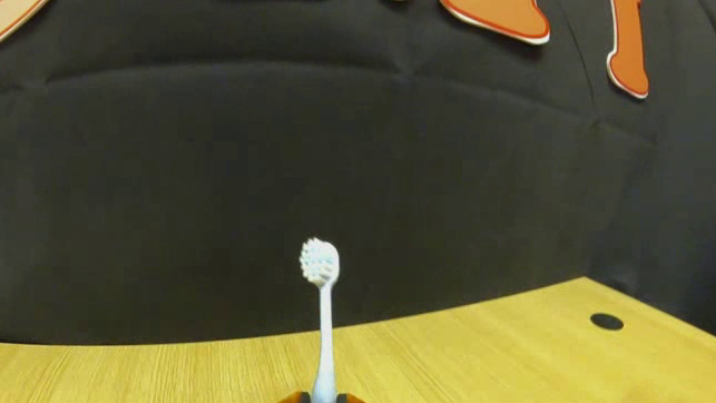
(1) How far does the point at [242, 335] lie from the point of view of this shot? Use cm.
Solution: 36.0 centimetres.
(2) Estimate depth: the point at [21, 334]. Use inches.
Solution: 10.2 inches.
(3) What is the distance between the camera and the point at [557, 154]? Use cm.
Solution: 42.7 centimetres.
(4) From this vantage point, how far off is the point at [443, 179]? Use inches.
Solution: 15.0 inches.
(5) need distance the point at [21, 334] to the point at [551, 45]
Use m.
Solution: 0.799 metres.
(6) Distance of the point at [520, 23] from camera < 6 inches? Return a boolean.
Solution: False
